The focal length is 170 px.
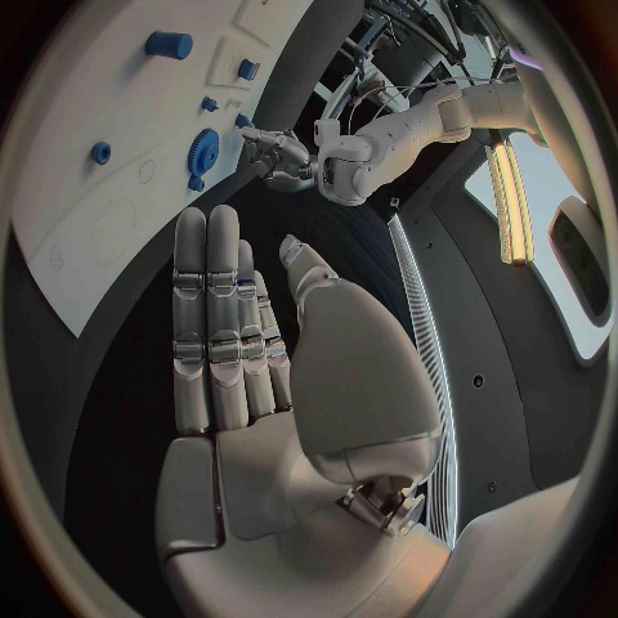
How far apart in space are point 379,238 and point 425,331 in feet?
3.435

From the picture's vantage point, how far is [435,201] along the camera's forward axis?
5.902 ft

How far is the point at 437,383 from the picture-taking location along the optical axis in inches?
41.94

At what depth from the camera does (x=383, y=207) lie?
2.603 meters

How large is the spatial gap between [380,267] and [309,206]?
2.642 ft

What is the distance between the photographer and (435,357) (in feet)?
3.848

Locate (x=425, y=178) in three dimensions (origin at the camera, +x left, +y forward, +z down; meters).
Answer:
(-1.976, 2.116, -1.698)

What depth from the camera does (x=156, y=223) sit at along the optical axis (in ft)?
0.589

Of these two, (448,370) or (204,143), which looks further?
(448,370)

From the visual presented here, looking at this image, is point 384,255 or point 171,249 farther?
point 384,255

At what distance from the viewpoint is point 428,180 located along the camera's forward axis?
207.5cm

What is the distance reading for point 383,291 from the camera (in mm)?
1359

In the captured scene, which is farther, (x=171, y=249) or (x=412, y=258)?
(x=412, y=258)

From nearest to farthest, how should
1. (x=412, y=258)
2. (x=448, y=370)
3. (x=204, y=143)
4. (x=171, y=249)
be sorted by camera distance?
1. (x=204, y=143)
2. (x=171, y=249)
3. (x=448, y=370)
4. (x=412, y=258)

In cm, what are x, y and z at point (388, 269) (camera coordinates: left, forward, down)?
(-86.9, 165.5, -32.2)

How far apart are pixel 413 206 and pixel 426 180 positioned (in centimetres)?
48.7

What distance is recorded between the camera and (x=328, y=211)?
147.9 centimetres

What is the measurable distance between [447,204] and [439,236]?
45.5 centimetres

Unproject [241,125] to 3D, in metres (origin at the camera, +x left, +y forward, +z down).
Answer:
(0.107, 0.223, -0.250)

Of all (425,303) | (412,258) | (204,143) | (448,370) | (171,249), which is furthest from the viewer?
(412,258)

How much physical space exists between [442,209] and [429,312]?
1210 mm

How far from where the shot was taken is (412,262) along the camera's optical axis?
1849 millimetres

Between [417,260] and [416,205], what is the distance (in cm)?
94.4
